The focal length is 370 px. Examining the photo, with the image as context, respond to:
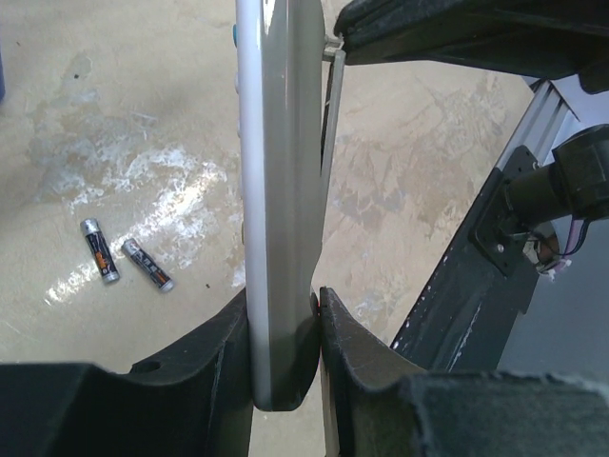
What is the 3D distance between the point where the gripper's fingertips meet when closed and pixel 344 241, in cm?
19.3

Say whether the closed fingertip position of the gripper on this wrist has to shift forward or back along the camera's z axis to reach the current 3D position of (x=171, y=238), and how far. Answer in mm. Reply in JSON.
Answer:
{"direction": "forward", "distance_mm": 116}

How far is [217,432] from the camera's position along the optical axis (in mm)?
70

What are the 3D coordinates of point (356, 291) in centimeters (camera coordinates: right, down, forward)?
(4.0, 5.3, 32.8)

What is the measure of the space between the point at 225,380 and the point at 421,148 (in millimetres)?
394

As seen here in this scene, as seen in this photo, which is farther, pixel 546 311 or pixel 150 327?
pixel 546 311

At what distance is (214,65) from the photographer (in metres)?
0.319

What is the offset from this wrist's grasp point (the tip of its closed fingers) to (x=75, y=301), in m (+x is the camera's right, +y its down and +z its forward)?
(-0.137, 0.019, 0.079)

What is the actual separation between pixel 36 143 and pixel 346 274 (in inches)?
9.76

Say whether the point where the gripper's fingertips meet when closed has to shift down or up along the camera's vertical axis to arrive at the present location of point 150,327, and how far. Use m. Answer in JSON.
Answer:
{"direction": "down", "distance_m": 0.039}

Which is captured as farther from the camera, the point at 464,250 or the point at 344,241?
the point at 464,250

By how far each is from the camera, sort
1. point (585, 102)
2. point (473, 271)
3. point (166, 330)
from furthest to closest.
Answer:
point (585, 102) → point (473, 271) → point (166, 330)

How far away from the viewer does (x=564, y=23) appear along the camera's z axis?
0.317 ft

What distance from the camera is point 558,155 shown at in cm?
38.8

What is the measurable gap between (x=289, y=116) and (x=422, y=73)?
0.432m

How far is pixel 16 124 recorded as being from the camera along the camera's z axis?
0.775ft

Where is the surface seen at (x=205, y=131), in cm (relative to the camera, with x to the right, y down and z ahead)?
(-8.5, -8.0, 29.8)

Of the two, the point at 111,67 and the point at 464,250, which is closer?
the point at 111,67

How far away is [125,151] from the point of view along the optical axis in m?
0.264

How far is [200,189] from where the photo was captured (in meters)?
0.284

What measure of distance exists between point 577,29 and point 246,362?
4.96 inches

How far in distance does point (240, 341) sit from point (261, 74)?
0.212ft

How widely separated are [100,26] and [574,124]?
0.693m

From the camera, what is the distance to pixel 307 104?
9.5 cm

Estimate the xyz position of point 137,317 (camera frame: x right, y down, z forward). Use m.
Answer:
(-0.113, 0.056, 0.241)

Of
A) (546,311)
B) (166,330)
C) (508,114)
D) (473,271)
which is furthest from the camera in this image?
(508,114)

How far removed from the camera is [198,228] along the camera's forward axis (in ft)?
0.904
